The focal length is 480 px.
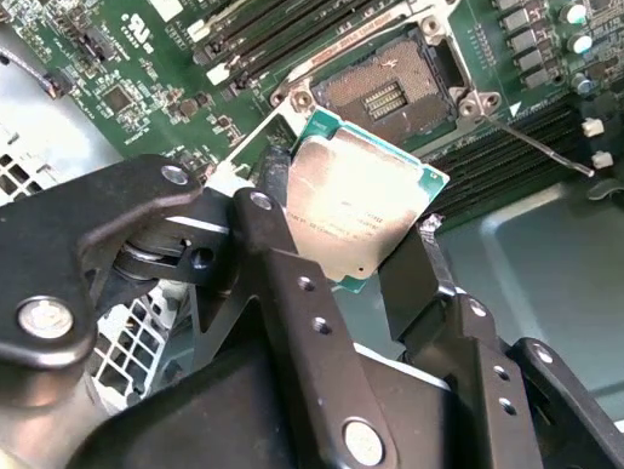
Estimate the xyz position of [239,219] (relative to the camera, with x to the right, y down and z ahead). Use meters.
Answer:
(-0.015, -0.003, 0.100)

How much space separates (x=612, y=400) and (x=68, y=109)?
11.75 inches

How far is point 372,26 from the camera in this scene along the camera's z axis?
0.743 ft

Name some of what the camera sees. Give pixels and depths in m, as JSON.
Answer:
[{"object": "small flat square cpu", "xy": [362, 199], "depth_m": 0.142}]

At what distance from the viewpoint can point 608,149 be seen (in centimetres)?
24.7

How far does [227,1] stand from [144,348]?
21.5 cm

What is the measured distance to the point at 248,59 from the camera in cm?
23.5

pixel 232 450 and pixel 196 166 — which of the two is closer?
pixel 232 450

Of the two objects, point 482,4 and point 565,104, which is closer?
point 482,4

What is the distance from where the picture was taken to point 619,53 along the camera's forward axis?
0.760 feet

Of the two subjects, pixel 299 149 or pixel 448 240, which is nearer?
pixel 299 149

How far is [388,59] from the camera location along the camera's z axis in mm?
234

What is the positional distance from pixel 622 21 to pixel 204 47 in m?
0.195

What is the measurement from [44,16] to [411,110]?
0.616 feet

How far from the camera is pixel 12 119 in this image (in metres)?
0.277

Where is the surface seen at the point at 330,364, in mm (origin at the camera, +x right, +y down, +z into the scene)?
(3, 19, 69)

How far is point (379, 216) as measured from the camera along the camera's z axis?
146 millimetres

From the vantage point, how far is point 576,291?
0.717ft
